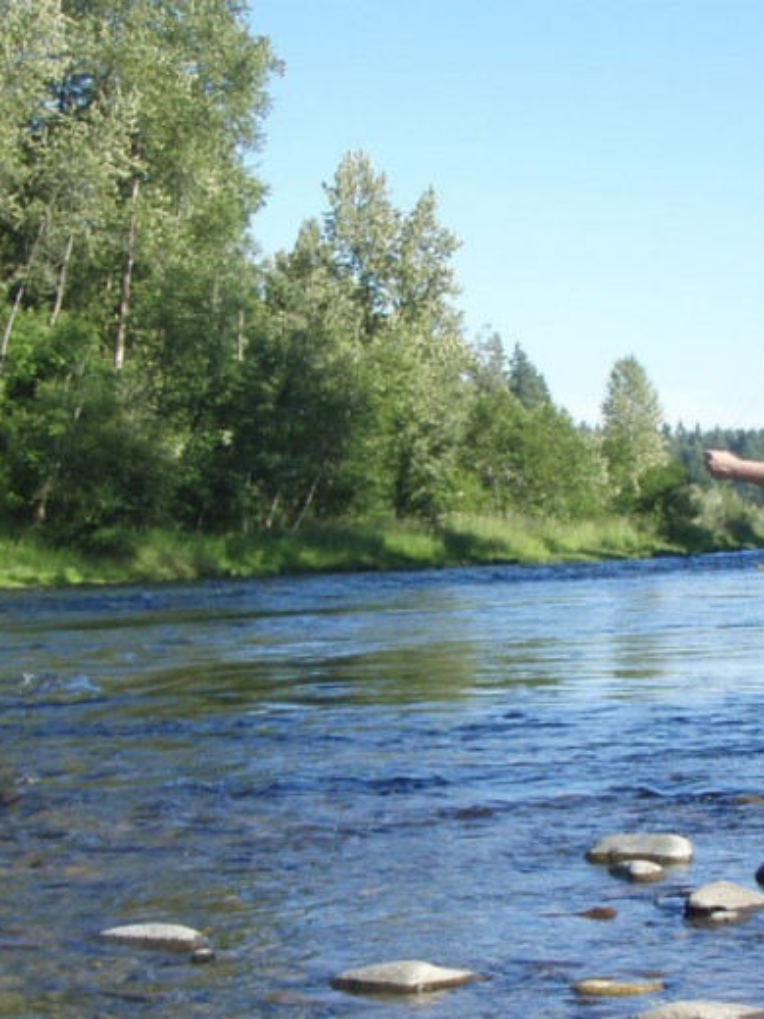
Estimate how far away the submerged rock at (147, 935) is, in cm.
467.2
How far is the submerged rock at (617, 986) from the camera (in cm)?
409.8
